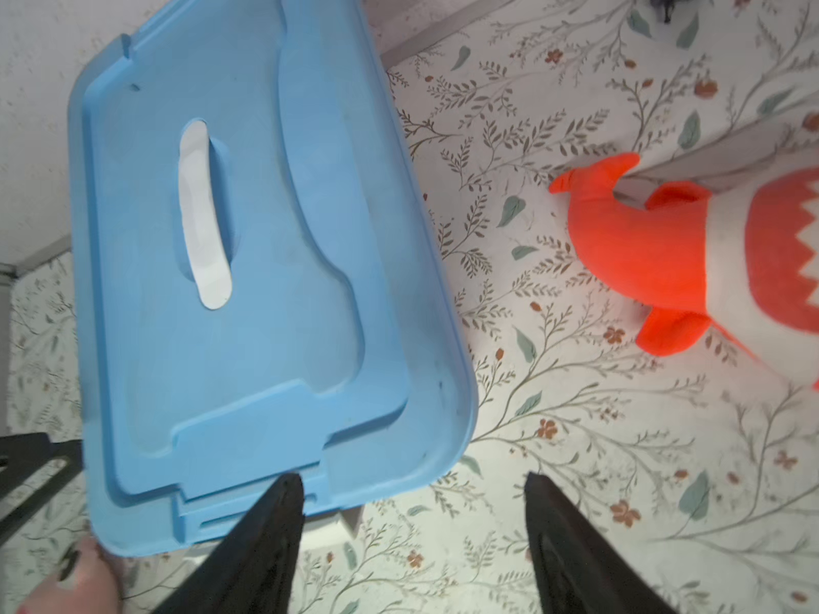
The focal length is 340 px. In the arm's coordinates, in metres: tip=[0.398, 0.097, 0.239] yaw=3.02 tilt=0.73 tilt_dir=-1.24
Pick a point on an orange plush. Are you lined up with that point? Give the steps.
Orange plush: at (723, 267)
Spot straight below the gripper: (455, 453)
Gap right in the picture: about 0.135 m
Gap up in the picture: about 0.084 m
Picture right, in the arm's axes = (cos(yaw), sin(yaw)) = (cos(3.02), sin(3.02)) = (-0.993, 0.121)
Picture up, in the arm's axes = (-sin(yaw), cos(yaw)) = (-0.121, -0.993)
Move = gap right * picture right + gap up * picture up = 0.135 * (-0.993, 0.121) + 0.084 * (-0.121, -0.993) = (-0.144, -0.067) m
Goal = tip + move = (0.398, 0.097) + (-0.144, -0.067) = (0.254, 0.030) m
Distance to move = sqrt((-0.144)^2 + (-0.067)^2) = 0.159 m
Lined up (within 0.02 m)? 0.159 >= 0.02, so no
